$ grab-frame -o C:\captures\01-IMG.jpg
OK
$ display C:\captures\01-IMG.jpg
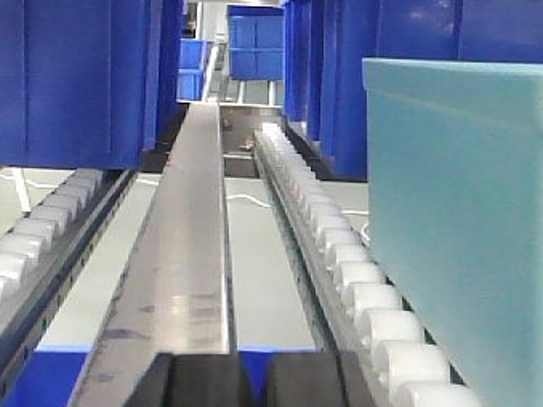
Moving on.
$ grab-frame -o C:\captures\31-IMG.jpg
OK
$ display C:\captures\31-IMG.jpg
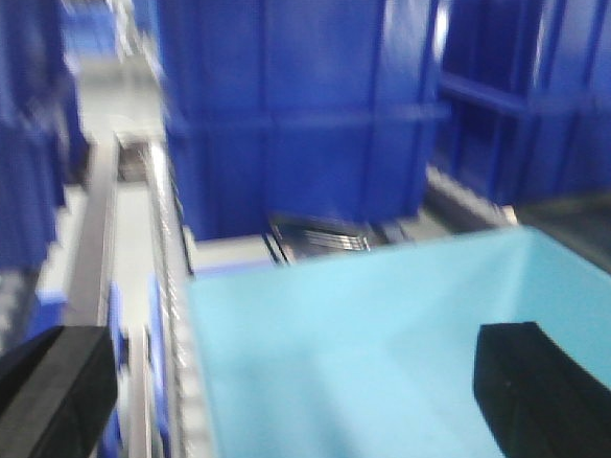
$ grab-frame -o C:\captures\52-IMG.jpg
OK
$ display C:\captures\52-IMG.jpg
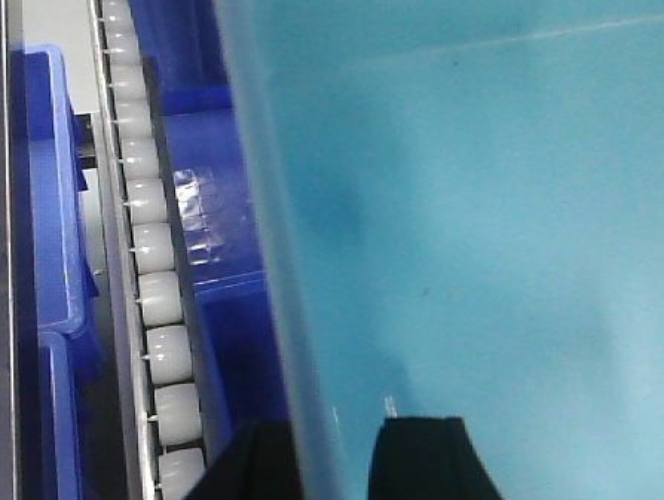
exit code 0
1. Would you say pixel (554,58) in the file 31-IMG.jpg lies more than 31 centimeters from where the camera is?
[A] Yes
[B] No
[A]
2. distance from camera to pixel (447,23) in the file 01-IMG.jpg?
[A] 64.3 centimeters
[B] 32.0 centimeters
[A]
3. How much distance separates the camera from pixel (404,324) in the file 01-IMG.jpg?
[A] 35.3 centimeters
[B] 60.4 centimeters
[A]
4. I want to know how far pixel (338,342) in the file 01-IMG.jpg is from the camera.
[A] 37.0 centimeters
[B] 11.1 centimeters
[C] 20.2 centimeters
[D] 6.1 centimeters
[A]
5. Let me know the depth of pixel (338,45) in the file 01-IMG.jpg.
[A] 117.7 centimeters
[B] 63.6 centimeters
[B]
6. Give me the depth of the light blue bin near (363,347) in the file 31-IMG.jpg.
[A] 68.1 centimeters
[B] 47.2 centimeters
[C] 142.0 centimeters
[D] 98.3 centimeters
[B]
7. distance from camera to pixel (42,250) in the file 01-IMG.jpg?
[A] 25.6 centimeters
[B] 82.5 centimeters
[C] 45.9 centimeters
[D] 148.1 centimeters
[C]
